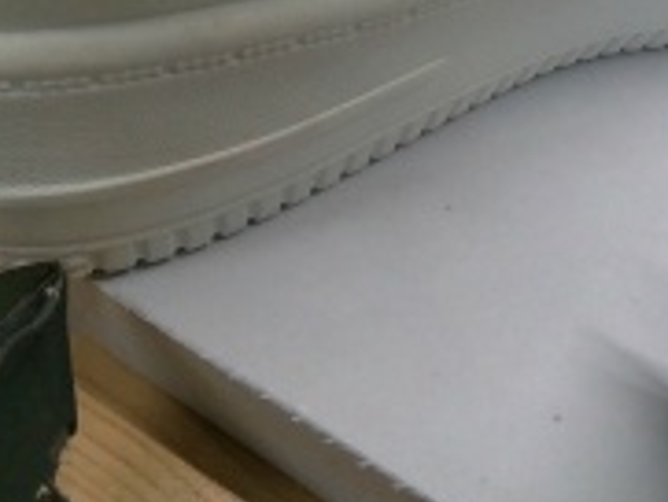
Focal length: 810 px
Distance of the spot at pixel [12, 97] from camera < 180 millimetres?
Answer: Yes
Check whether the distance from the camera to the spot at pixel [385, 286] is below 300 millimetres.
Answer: Yes
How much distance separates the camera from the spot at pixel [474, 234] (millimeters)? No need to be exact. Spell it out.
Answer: One hundred eighteen millimetres
